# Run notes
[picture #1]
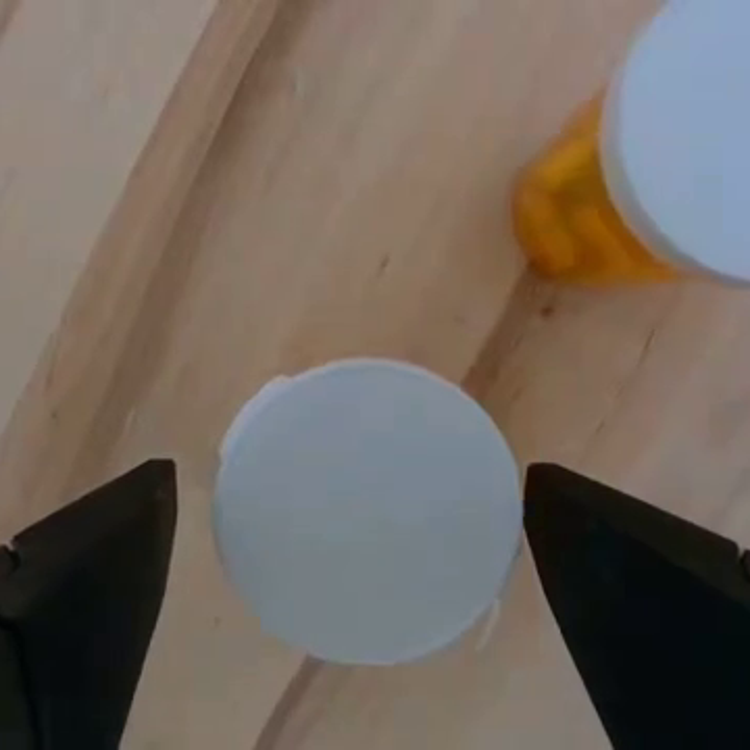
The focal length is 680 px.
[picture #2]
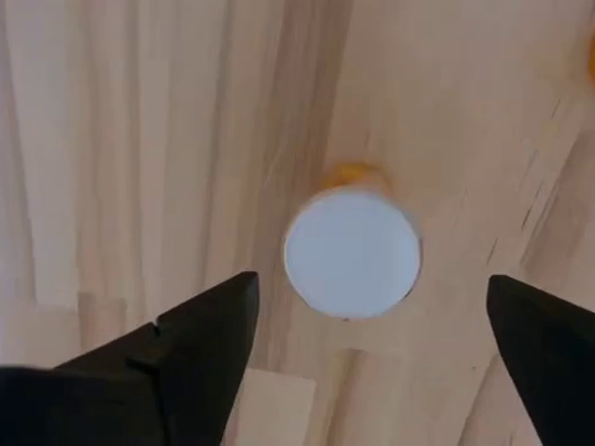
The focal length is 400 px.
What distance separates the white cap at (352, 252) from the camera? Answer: 13.9 cm.
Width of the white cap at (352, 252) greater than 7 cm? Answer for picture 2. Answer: Nope.
